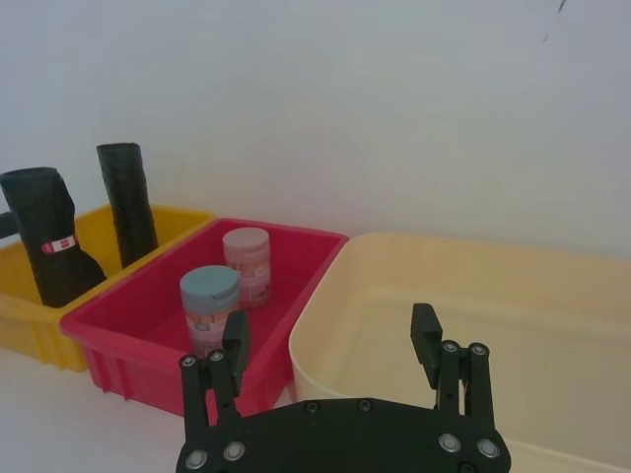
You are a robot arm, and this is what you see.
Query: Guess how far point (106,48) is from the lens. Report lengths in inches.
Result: about 20.8 in
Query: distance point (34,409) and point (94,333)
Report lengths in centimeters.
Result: about 9.2 cm
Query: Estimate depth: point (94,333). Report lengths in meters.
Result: about 0.290 m
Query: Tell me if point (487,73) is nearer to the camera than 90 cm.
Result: yes
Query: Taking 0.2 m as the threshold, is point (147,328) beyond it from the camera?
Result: yes
